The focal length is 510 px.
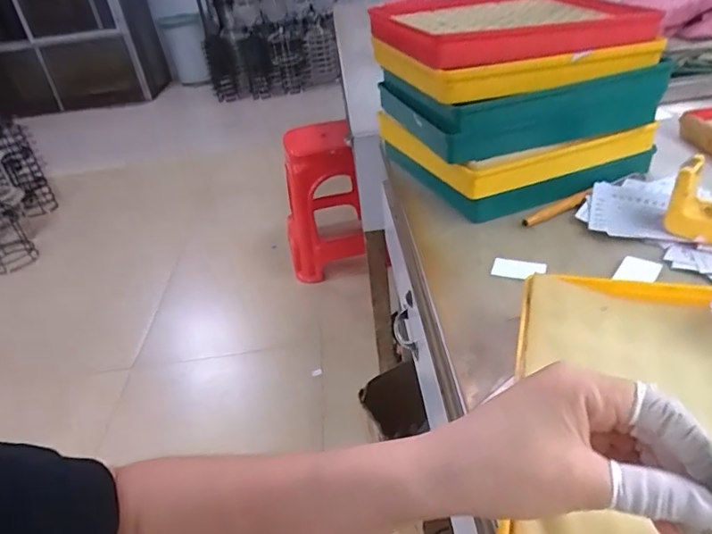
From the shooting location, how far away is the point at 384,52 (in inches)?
26.99

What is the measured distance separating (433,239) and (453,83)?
0.17 m

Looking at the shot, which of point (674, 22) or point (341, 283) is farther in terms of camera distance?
point (341, 283)

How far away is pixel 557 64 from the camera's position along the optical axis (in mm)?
549

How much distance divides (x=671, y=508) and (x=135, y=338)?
1708mm

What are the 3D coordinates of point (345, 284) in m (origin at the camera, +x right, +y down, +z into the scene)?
(-0.036, 0.062, 1.794)

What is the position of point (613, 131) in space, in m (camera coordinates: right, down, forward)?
(0.310, -0.163, 0.609)

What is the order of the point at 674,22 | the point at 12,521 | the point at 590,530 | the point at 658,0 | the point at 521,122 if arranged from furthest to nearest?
the point at 658,0 → the point at 674,22 → the point at 521,122 → the point at 12,521 → the point at 590,530

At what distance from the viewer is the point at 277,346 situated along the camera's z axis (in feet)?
5.26

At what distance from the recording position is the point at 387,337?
1.05m

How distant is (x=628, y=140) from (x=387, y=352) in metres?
0.62

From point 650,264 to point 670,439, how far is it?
0.34 metres

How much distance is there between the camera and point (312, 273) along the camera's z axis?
185.9 centimetres

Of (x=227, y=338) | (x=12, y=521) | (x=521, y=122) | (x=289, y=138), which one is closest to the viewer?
(x=12, y=521)

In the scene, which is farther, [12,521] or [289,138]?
[289,138]

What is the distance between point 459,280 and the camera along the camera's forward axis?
52.6cm

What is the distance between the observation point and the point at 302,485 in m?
0.26

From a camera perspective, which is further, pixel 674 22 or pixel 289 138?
pixel 289 138

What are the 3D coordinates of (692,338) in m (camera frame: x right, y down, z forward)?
(0.246, 0.052, 0.370)

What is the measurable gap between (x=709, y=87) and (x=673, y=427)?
911mm

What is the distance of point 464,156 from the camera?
56.9cm

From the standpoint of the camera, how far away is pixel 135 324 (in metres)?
1.69

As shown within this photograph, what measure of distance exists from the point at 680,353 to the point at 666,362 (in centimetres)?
1.6
